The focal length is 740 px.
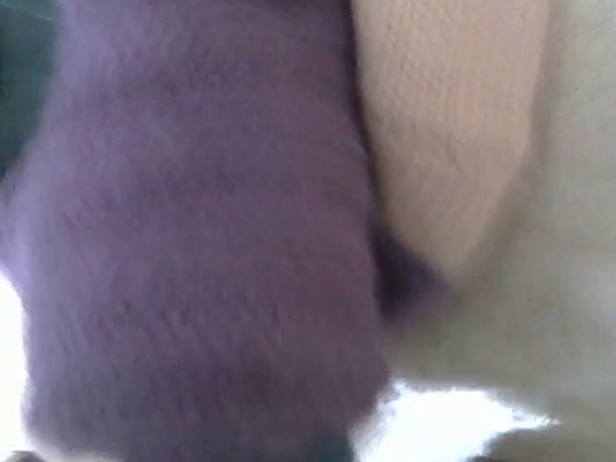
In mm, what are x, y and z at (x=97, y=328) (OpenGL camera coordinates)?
(-20, -9, -69)

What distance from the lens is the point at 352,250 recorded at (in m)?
0.08

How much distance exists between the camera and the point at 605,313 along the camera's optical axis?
0.08 m

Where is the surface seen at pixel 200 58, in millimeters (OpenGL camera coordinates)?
(-11, 17, -72)

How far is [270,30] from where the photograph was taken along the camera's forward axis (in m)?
0.07

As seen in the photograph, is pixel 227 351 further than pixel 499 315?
No

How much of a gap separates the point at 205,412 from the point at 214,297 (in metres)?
0.01

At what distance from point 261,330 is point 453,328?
1.33 inches

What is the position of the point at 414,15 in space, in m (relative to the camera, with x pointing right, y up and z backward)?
(0.011, 0.023, -0.081)

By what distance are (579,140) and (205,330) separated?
44 millimetres

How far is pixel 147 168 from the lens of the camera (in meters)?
0.07

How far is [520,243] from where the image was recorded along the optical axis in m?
0.09

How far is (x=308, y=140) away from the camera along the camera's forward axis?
0.07 m

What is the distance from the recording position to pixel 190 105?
71 millimetres

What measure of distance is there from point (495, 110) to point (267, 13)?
2.7 centimetres

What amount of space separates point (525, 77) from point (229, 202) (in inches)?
1.40

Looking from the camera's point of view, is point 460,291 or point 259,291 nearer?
point 259,291

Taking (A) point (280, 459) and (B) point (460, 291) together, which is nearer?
(A) point (280, 459)

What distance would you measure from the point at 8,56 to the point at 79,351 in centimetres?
3.4

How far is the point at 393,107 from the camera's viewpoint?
8.3 centimetres

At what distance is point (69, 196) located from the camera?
72mm
